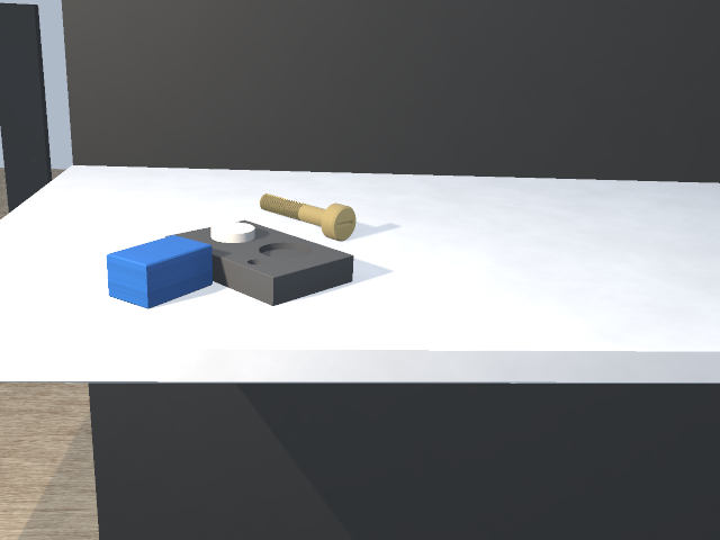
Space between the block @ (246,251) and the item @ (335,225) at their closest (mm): 66 mm
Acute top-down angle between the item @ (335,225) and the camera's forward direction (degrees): 50 degrees
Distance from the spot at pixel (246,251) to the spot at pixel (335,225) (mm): 140 mm
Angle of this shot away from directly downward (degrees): 71 degrees
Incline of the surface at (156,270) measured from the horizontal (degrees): 89 degrees
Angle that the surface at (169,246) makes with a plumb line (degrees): 90 degrees
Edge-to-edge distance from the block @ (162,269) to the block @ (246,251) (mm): 7 mm
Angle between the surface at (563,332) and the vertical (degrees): 90 degrees
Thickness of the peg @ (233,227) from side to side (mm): 41 mm
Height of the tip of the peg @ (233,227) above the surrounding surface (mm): 9 mm
